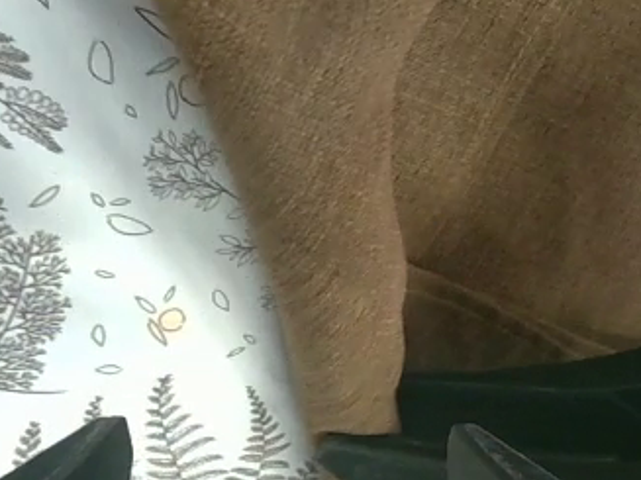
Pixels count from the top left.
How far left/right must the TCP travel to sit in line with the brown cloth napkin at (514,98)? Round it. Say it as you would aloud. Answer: Right: six centimetres.
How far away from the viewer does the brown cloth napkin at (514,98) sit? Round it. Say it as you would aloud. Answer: Twenty centimetres.
